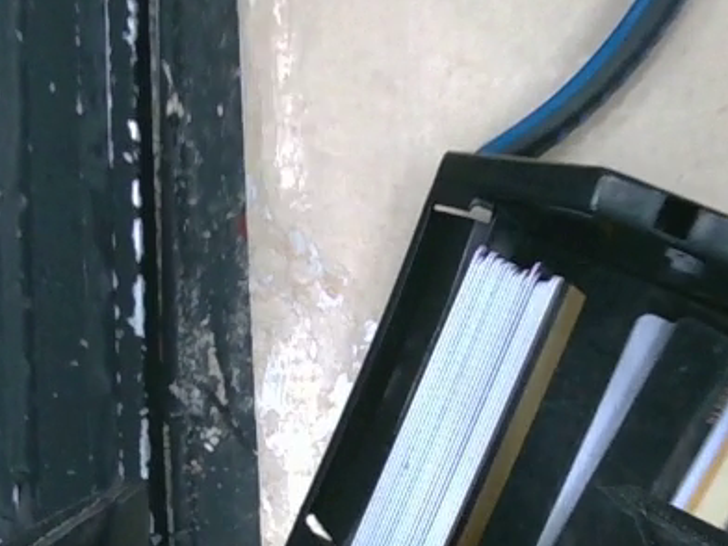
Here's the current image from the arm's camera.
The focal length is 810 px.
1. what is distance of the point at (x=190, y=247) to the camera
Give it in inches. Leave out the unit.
10.3
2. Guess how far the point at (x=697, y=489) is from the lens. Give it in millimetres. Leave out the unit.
214
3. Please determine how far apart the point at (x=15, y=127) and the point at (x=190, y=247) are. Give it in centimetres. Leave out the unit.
7.4
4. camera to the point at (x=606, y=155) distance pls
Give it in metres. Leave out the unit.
0.232
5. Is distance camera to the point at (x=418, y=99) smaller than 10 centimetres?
no
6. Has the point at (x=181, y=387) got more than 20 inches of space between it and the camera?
no
